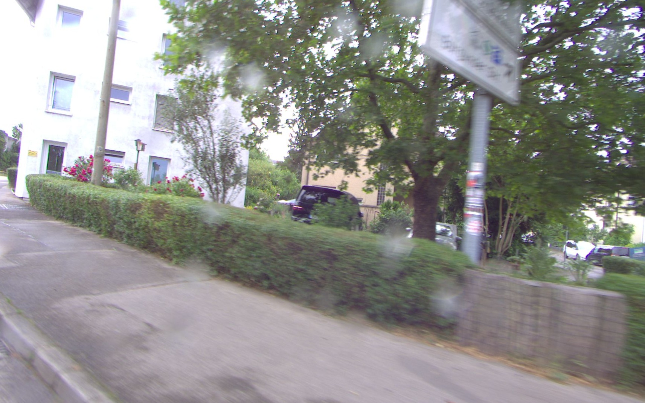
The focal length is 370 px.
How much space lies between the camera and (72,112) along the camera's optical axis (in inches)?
623

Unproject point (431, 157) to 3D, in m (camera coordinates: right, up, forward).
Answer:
(2.55, 0.98, 8.69)

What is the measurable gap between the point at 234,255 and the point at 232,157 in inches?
197

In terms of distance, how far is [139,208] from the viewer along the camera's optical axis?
23.8ft

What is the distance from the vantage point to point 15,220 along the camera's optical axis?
371 inches

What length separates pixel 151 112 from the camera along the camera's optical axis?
55.2 ft

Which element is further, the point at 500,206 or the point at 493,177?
the point at 500,206

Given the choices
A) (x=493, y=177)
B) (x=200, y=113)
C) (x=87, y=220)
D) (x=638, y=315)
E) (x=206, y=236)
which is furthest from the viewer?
(x=200, y=113)

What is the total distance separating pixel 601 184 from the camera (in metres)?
6.79

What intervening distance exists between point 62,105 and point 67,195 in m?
8.67

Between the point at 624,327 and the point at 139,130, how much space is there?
1763 centimetres

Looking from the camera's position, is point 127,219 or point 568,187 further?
point 127,219

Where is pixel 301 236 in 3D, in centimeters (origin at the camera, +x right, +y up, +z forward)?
(-27, -44, 482)

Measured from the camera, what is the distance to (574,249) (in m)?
34.3

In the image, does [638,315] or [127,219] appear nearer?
[638,315]

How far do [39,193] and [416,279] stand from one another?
1238 cm

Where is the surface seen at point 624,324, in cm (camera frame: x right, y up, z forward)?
(295, -115, 356)

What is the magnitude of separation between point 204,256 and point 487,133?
453 centimetres

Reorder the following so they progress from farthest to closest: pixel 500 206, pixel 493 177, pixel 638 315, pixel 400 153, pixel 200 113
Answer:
1. pixel 500 206
2. pixel 200 113
3. pixel 400 153
4. pixel 493 177
5. pixel 638 315

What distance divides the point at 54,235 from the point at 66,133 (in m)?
9.87

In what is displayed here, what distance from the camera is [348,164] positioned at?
7861mm

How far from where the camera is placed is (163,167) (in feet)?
56.6

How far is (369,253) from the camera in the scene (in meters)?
4.37
